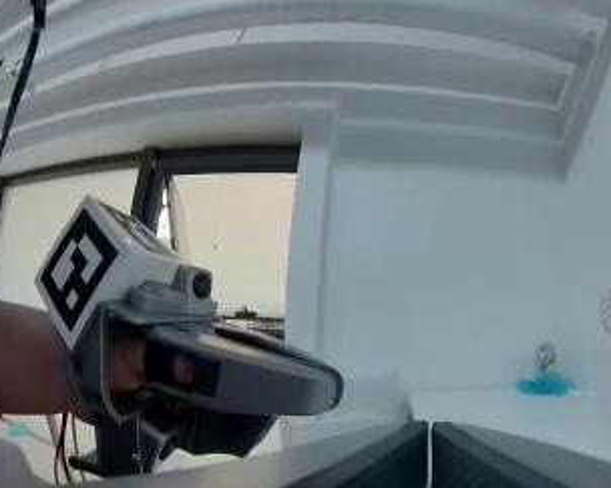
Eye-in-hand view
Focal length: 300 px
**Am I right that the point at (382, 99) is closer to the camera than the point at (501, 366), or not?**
no

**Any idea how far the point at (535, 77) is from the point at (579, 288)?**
91.0 cm

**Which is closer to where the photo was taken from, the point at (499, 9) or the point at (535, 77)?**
the point at (499, 9)

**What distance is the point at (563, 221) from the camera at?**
87.3 cm

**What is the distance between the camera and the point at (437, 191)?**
103.3 cm

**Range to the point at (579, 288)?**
74.9 cm

